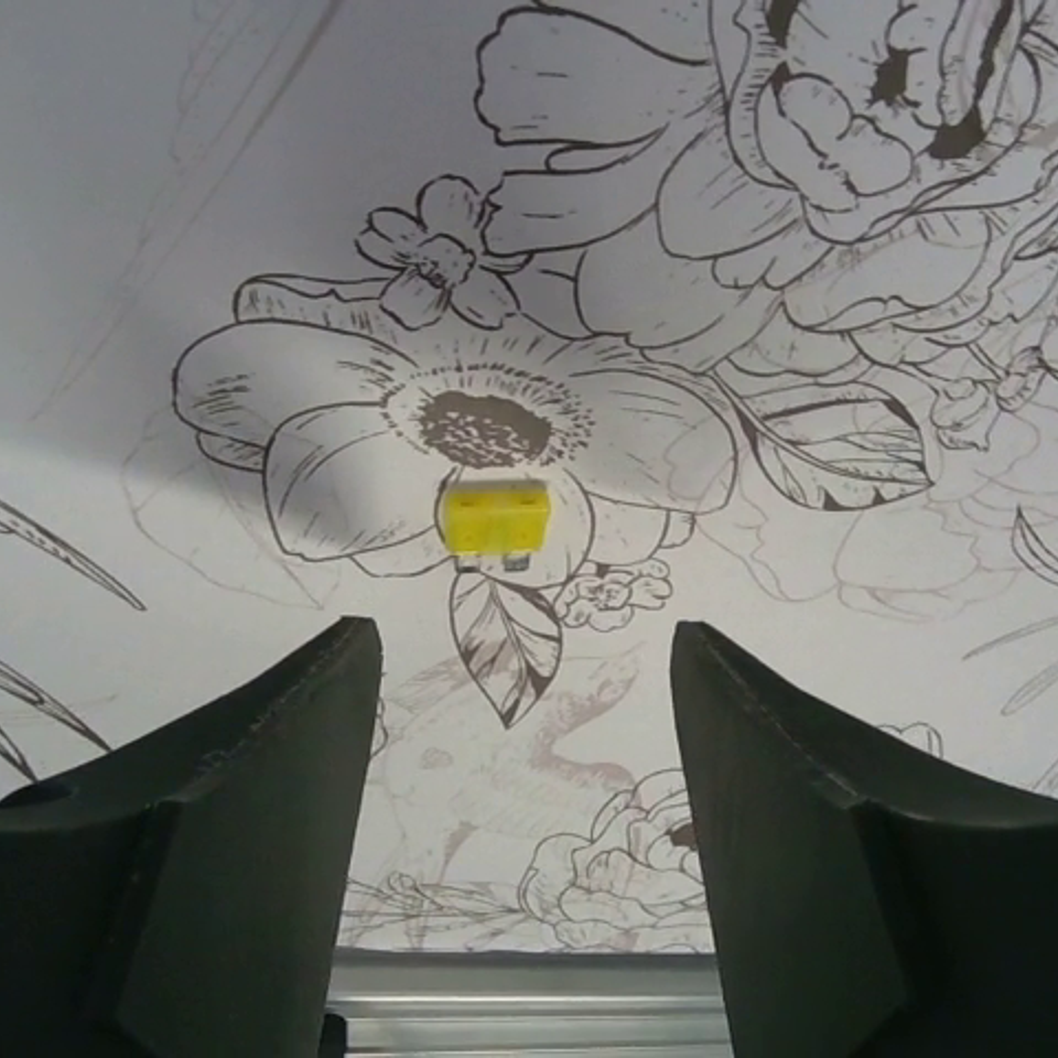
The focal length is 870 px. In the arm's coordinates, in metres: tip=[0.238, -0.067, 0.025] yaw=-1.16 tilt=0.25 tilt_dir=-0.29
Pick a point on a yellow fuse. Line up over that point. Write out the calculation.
Yellow fuse: at (497, 519)
Spot straight below the gripper: (479, 558)
Gap right in the image ≈ 0.003 m
Gap up in the image ≈ 0.010 m
Image right, in the arm's axes = (cos(yaw), sin(yaw)) = (cos(-1.16), sin(-1.16)) = (0.399, -0.917)
Image up, in the arm's axes = (-sin(yaw), cos(yaw)) = (0.917, 0.399)
Move = gap right × image right + gap up × image up = 0.003 × (0.399, -0.917) + 0.010 × (0.917, 0.399) = (0.010, 0.001) m
Target = tip + move = (0.238, -0.067) + (0.010, 0.001) = (0.248, -0.066) m
Distance to move = √(0.010² + 0.001²) = 0.010 m
Already lined up (within 0.02 m)? 0.010 < 0.02, so yes
